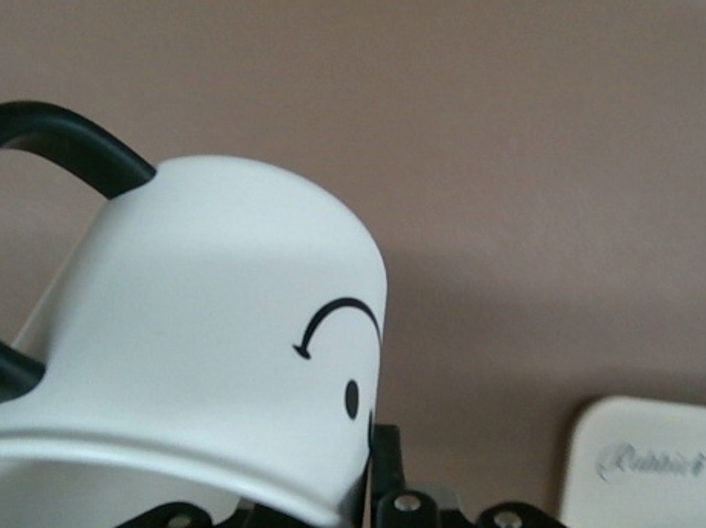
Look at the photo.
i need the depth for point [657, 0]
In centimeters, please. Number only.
41.3
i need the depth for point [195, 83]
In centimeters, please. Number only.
36.9
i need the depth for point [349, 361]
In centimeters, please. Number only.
13.8
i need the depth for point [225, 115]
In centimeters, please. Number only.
37.2
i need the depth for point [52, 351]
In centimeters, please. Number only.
11.6
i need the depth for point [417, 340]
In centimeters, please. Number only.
39.2
